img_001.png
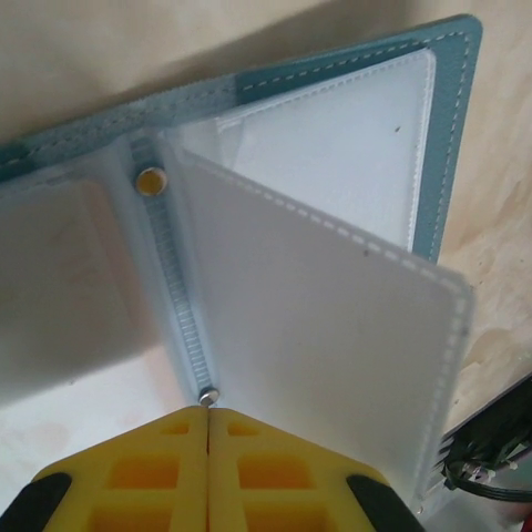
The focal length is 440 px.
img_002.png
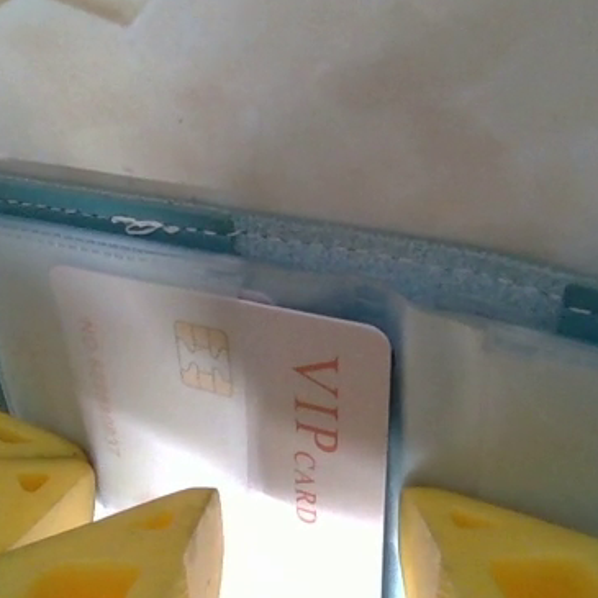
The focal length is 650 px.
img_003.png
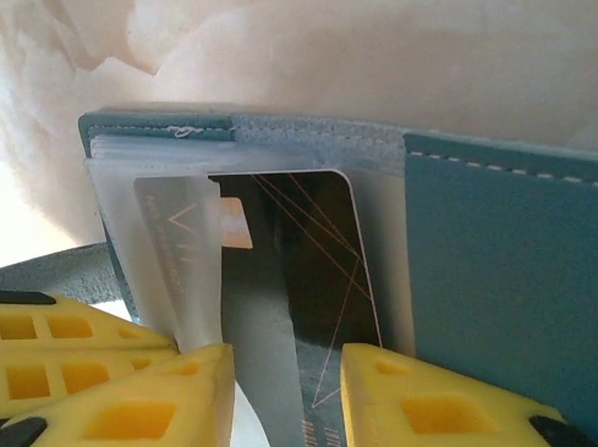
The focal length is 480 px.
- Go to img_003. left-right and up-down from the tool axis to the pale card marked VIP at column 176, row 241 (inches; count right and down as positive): (-1.0, -0.5)
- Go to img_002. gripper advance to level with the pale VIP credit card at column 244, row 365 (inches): 0.3
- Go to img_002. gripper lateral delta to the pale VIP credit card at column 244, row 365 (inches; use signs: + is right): -0.4
